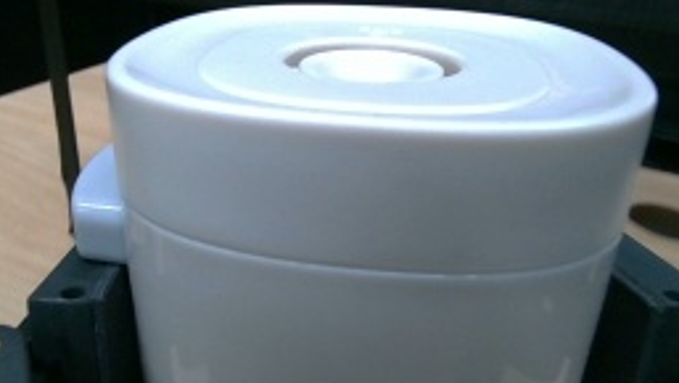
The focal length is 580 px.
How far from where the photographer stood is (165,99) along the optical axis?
0.181 ft

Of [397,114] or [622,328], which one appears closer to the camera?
[397,114]

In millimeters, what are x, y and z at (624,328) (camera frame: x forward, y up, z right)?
(75, -17, 36)

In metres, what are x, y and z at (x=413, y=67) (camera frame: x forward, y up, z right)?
(0.072, 0.015, 0.009)

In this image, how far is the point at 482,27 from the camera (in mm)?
84

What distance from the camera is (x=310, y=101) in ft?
0.177

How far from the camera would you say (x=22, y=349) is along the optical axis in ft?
0.202

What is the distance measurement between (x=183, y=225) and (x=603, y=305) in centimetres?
5.7

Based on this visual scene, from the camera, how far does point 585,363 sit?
7.9cm

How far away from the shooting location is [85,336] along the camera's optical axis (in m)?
0.068

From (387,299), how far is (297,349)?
0.037 feet

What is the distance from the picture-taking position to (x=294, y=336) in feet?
0.198

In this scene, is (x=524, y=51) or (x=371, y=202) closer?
(x=371, y=202)

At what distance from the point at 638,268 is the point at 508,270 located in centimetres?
3.0

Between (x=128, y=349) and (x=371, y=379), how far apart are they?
3.5 cm

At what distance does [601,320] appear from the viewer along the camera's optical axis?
0.080 meters

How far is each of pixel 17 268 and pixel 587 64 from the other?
11.64 inches

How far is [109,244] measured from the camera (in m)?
0.073

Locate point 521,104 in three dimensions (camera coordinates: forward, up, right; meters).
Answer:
(0.058, 0.009, 0.018)
